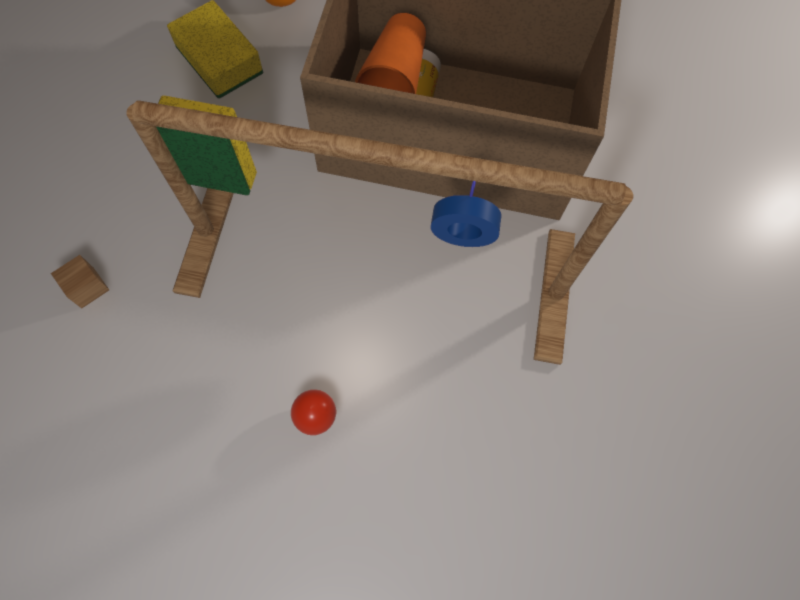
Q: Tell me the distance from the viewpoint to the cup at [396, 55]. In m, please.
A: 0.705
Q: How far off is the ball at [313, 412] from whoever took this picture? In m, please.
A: 0.639
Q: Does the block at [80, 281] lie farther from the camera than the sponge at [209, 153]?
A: Yes.
